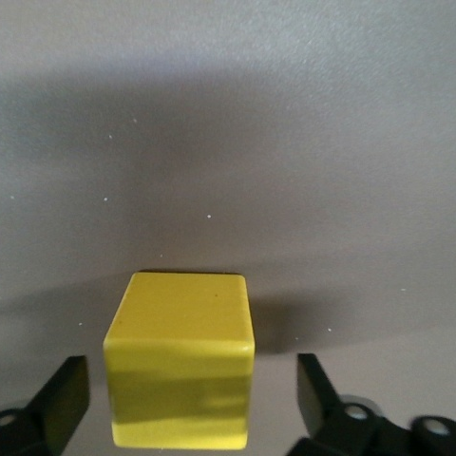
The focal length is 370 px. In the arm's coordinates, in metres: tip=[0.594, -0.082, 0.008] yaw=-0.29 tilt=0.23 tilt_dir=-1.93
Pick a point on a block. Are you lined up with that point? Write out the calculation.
Block: pixel (181, 370)
Where the gripper would land: (192, 363)
Offset right in the image ≈ -0.002 m
Offset up in the image ≈ 0.020 m
Image right, in the arm's axes = (cos(yaw), sin(yaw)) = (cos(-0.29), sin(-0.29)) = (0.958, -0.286)
Image up, in the arm's axes = (-sin(yaw), cos(yaw)) = (0.286, 0.958)
Move = offset right · image right + offset up · image up = -0.002 · (0.958, -0.286) + 0.020 · (0.286, 0.958) = (0.004, 0.020) m
Target = tip + move = (0.594, -0.082) + (0.004, 0.020) = (0.598, -0.062) m
Distance to move = √(0.004² + 0.020²) = 0.02040 m
Lined up (within 0.02 m)? 0.02040 ≥ 0.02, so no
